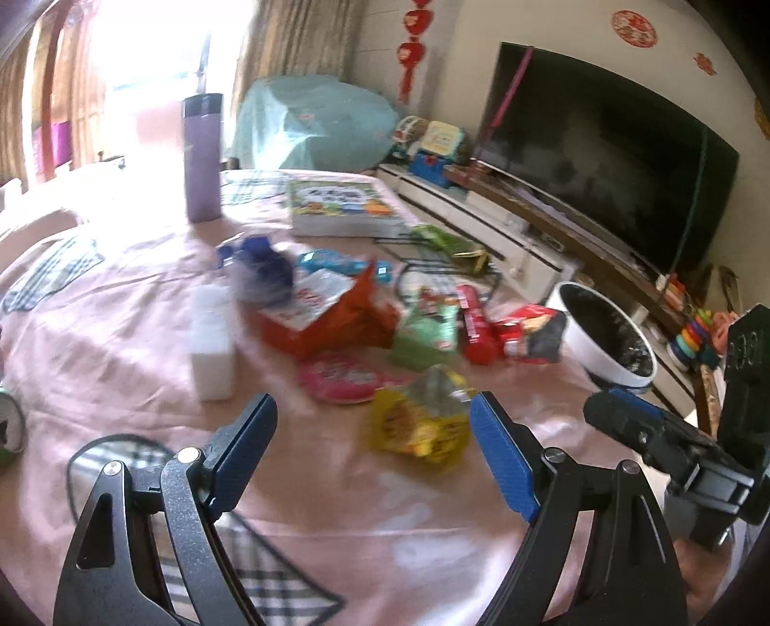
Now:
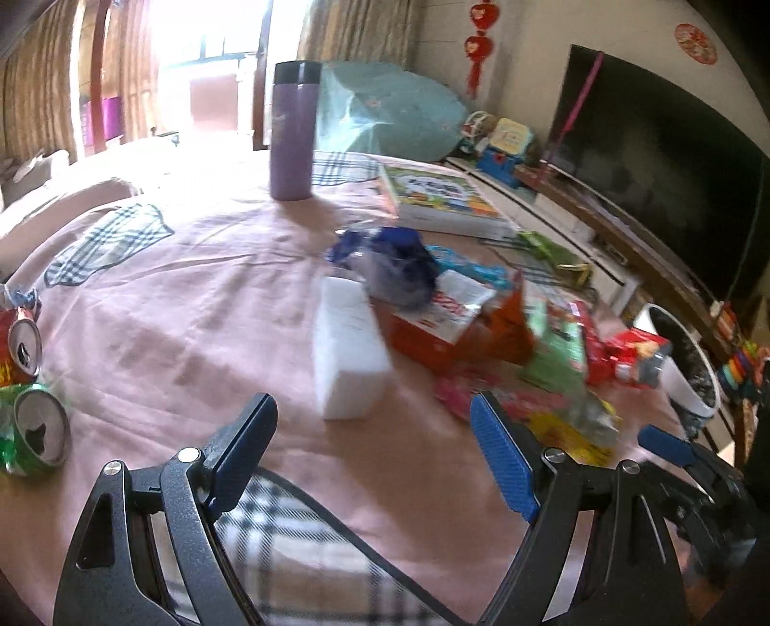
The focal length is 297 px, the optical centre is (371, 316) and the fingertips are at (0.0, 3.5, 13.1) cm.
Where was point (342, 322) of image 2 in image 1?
[201, 320]
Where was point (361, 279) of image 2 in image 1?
[230, 284]
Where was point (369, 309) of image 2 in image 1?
[229, 308]
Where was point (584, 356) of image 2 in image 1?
[456, 335]
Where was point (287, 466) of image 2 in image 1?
[173, 440]
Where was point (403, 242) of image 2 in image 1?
[258, 249]
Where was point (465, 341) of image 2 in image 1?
[314, 329]
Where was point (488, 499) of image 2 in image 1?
[344, 470]
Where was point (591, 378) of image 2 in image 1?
[471, 357]
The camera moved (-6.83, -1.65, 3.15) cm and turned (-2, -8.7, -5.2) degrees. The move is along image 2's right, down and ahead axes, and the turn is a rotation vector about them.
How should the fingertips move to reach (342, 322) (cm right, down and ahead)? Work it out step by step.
Match in image 1: (201, 320)
Lens distortion: too large to triangulate
Depth by eye ~ 15.7 cm
Right of the camera = (x - centre x) * depth / focal length = (342 - 371) * 15.7 / 297 = -1.5 cm
Down from the camera = (y - centre y) * depth / focal length = (322 - 316) * 15.7 / 297 = 0.3 cm
Offset = (right, down, depth) - fingertips = (-1.5, 0.3, 15.7) - (0.0, 3.5, 13.1) = (-1.5, -3.2, 2.6) cm
Between the fingers? no
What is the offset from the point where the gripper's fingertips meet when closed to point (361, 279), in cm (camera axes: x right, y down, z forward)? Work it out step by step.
Match in image 1: (230, 284)
Lens distortion: too large to triangulate
Depth by eye ~ 19.9 cm
Right of the camera = (x - centre x) * depth / focal length = (361 - 371) * 19.9 / 297 = -0.7 cm
Down from the camera = (y - centre y) * depth / focal length = (279 - 316) * 19.9 / 297 = -2.5 cm
Offset = (right, down, depth) - fingertips = (-0.7, -2.5, 19.9) - (0.0, 3.5, 13.1) = (-0.7, -6.0, 6.8) cm
Between the fingers? no
